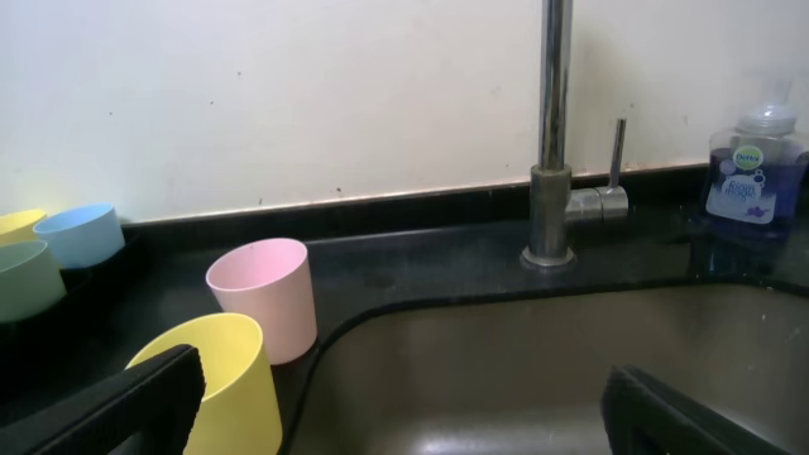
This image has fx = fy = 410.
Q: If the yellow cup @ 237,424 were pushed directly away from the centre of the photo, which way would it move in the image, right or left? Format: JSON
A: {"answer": "left"}
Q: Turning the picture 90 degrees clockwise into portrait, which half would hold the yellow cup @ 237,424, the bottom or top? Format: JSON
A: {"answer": "top"}
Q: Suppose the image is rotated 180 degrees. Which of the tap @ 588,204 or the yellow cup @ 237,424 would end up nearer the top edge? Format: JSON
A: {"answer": "the yellow cup"}
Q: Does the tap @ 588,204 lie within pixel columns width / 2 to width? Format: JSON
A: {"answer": "yes"}
